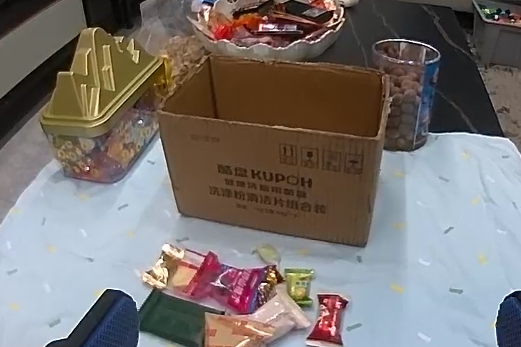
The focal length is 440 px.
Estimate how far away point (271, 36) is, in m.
0.724
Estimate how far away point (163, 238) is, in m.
0.498
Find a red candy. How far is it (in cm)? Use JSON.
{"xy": [325, 333], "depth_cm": 39.1}
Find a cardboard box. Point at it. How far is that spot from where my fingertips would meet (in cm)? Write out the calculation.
Where the fingertips would meet: at (322, 283), depth: about 12.9 cm
Cardboard box: at (266, 146), depth: about 42.8 cm
Forward = object depth - fingertip depth = 42.8 - 12.9 = 29.9 cm
Right of the fingertips: about -5.2 cm
Down from the fingertips: about -5.2 cm
Straight-line distance = sqrt(forward^2 + right^2 + down^2) = sqrt(29.9^2 + (-5.2)^2 + (-5.2)^2) = 30.8 cm
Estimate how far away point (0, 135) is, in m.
1.341
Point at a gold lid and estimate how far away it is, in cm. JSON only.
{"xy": [111, 71], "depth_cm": 55.7}
